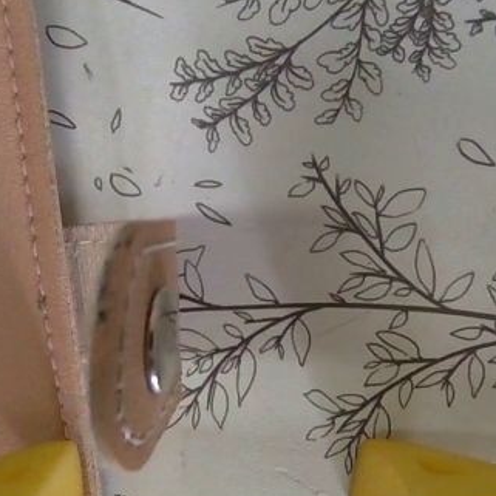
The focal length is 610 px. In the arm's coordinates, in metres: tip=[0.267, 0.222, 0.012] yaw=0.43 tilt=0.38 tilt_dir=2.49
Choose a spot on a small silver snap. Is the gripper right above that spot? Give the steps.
Small silver snap: pixel (163, 365)
Where the gripper would land: (227, 465)
Gap right in the image ≈ -0.010 m
Gap up in the image ≈ 0.018 m
Image right, in the arm's axes = (cos(yaw), sin(yaw)) = (cos(0.43), sin(0.43)) = (0.909, 0.417)
Image up, in the arm's axes = (-sin(yaw), cos(yaw)) = (-0.417, 0.909)
Move = gap right · image right + gap up · image up = -0.010 · (0.909, 0.417) + 0.018 · (-0.417, 0.909) = (-0.017, 0.012) m
New position = tip + move = (0.267, 0.222) + (-0.017, 0.012) = (0.250, 0.234) m
Distance to move = √((-0.017)² + 0.012²) = 0.021 m
Lined up (within 0.02 m)? 0.021 ≥ 0.02, so no
